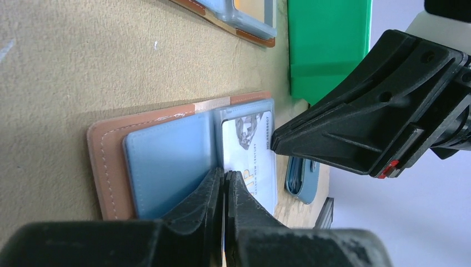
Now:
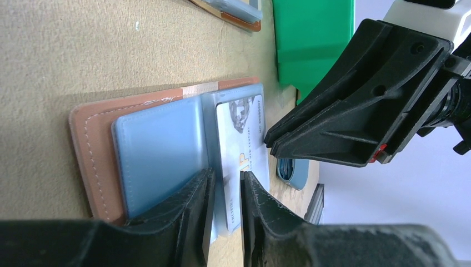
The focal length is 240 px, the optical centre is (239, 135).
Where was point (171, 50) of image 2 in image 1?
[186, 67]
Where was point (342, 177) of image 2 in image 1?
[353, 192]
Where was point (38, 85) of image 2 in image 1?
[63, 103]
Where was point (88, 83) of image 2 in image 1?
[107, 100]
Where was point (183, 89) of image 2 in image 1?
[195, 105]
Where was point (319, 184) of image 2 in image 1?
[328, 198]
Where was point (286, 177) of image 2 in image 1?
[295, 191]
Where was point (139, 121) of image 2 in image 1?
[152, 137]
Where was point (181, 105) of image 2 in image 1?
[192, 120]
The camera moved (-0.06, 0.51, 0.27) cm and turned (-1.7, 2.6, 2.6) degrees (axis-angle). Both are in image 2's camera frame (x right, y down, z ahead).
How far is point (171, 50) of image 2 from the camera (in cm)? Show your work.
In image 1: (186, 67)
Lens distortion: small
Without the rotation = (186, 67) rotated by (1.7, -2.6, -2.6) degrees = (171, 61)
Parallax in y = 61 - 50 = 11 px
Pixels from centre = 61 - 135 = -74 px
Depth = (focal length * move down - pixels from centre * move ahead) / parallax = (240 * 0.51 - (-74) * 0.27) / 11 = (122.4 - (-19.98)) / 11 = 142.38 / 11 = 12.9 cm
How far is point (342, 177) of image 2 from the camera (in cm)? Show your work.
In image 1: (353, 192)
Lens distortion: small
Without the rotation = (353, 192) rotated by (1.7, -2.6, -2.6) degrees = (341, 179)
Parallax in y = 179 - 177 = 2 px, too small to triangulate
Estimated depth ~ 68.0 cm
